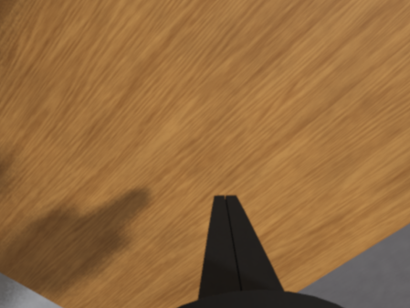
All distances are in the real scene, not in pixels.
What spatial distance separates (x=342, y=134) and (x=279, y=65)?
85 millimetres

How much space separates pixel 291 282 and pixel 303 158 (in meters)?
0.158

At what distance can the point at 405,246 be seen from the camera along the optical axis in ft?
4.689

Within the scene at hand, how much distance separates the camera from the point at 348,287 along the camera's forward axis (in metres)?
1.546

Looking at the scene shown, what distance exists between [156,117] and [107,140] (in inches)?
2.01

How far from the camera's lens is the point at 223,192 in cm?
28.3

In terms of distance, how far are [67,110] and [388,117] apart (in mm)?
274

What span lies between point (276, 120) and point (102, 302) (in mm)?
297

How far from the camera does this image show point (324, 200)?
0.288m

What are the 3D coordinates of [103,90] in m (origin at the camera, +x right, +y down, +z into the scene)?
(-0.084, -0.052, 0.240)

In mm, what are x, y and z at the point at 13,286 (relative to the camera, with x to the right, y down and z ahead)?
(-285, 197, 421)

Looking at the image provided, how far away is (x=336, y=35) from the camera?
0.225 meters

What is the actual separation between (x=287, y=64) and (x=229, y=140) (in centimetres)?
7.8

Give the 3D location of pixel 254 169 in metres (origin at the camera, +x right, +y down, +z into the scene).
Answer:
(0.047, 0.015, 0.273)

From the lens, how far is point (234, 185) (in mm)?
280

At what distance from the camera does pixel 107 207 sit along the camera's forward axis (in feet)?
0.949

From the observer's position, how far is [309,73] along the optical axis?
0.237 m

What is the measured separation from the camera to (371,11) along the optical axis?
218 millimetres
